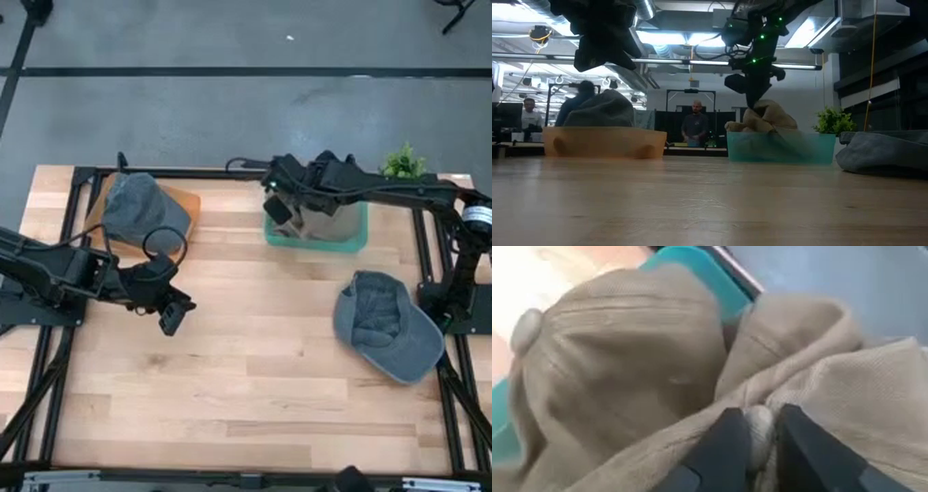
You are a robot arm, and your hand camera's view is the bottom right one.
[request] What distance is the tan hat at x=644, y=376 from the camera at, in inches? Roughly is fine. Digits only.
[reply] 6
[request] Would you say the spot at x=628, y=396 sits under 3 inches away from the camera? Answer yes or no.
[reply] No.
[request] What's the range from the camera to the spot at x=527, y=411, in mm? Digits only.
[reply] 161
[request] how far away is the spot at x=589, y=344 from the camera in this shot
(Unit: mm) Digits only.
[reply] 145
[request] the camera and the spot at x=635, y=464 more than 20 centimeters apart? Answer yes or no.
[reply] No.
